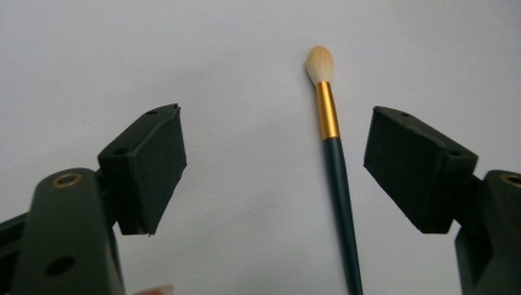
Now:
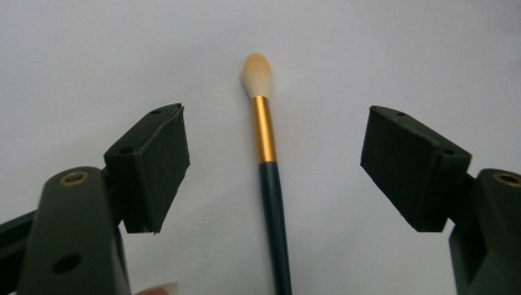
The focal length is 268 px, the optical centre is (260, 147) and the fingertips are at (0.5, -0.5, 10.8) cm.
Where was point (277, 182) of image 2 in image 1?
[341, 155]
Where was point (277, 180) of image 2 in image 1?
[341, 153]
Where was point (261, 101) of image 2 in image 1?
[325, 85]
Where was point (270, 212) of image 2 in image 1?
[336, 181]
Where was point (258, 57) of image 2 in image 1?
[322, 49]
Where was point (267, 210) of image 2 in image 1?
[332, 180]
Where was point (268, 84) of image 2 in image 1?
[331, 71]
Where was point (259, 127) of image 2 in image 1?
[324, 107]
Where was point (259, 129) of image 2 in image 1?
[324, 110]
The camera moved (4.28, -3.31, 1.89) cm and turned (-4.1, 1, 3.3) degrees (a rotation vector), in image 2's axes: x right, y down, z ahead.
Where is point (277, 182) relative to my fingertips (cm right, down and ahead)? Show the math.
Same point in image 1: (341, 155)
Lens distortion: small
With the camera's turn undone = (341, 155) rotated by (4.1, -1, -3.3) degrees = (336, 131)
Parallax in x = 336 - 277 = 59 px
Pixels from centre = 336 - 260 = 76 px
Depth = (focal length × move right - pixels from centre × move ahead) / parallax = (268 × 4.28 - 76 × 1.89) / 59 = (1147.04 - 143.64) / 59 = 1003.4 / 59 = 17.0 cm
Right of the camera = (x - centre x) × depth / focal length = (277 - 260) × 17.0 / 268 = 1.1 cm
Down from the camera = (y - centre y) × depth / focal length = (182 - 147) × 17.0 / 268 = 2.2 cm
From the fingertips = (right, down, depth) - fingertips = (1.1, 2.2, 17.0) - (0.5, -0.5, 10.8) = (0.6, 2.7, 6.2) cm
Between the fingers? no
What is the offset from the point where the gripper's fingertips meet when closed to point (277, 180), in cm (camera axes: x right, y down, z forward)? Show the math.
Same point in image 1: (341, 153)
Lens distortion: small
With the camera's turn undone = (341, 153) rotated by (4.1, -1, -3.3) degrees = (336, 129)
Parallax in x = 336 - 277 = 59 px
Pixels from centre = 336 - 260 = 76 px
Depth = (focal length × move right - pixels from centre × move ahead) / parallax = (268 × 4.28 - 76 × 1.89) / 59 = (1147.04 - 143.64) / 59 = 1003.4 / 59 = 17.0 cm
Right of the camera = (x - centre x) × depth / focal length = (277 - 260) × 17.0 / 268 = 1.1 cm
Down from the camera = (y - centre y) × depth / focal length = (180 - 147) × 17.0 / 268 = 2.1 cm
From the fingertips = (right, down, depth) - fingertips = (1.1, 2.1, 17.0) - (0.5, -0.5, 10.8) = (0.6, 2.6, 6.2) cm
Between the fingers? no
